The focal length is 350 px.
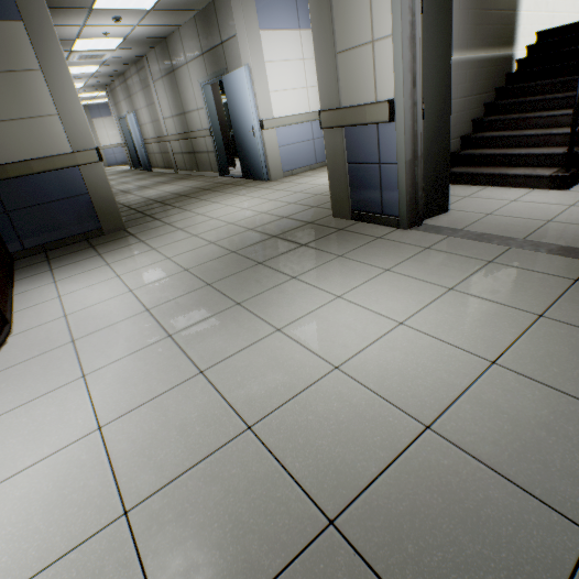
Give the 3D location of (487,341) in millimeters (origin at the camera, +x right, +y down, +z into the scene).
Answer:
(972, 250, 1739)

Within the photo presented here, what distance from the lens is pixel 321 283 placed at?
2580 millimetres

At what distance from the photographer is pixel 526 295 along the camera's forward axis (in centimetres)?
203

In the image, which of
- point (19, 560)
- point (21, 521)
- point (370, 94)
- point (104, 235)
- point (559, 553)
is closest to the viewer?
point (559, 553)

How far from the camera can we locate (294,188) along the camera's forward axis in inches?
231

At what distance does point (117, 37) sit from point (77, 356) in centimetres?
837

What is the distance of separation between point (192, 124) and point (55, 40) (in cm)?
503

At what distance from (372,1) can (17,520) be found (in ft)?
12.3

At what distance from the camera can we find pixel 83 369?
2.10 metres

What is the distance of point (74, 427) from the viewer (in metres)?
1.69

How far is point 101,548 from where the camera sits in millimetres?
1189

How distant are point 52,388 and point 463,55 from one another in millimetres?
5530

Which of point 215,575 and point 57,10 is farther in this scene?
point 57,10

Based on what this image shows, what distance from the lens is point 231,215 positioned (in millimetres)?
4887

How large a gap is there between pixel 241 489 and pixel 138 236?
409 cm

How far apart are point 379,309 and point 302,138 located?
5918 millimetres

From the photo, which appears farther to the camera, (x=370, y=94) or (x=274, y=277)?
(x=370, y=94)

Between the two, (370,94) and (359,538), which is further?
(370,94)

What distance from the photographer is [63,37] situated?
6909mm

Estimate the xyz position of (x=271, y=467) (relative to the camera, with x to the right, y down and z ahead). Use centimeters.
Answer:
(-6, 64, 134)

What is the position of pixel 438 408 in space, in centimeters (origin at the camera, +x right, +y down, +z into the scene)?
(60, 47, 144)

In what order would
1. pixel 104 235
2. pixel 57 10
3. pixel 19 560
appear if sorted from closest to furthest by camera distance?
1. pixel 19 560
2. pixel 104 235
3. pixel 57 10

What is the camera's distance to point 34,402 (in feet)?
6.24
